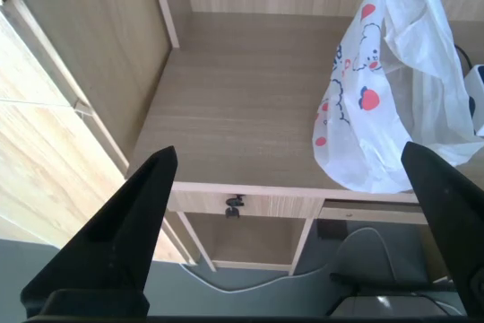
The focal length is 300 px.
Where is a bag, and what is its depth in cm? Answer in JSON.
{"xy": [399, 68], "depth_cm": 56.2}
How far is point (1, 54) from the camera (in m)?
0.327
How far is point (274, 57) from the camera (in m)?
0.626
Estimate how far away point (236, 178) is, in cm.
46.0
